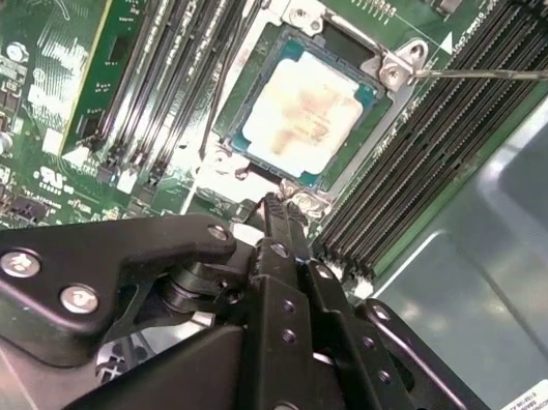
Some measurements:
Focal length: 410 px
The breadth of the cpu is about 4.7 centimetres.
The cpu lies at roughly 17.8 centimetres from the camera.
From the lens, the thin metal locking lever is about 12.9 centimetres away.
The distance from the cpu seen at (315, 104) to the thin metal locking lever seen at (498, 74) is 7.0 centimetres.
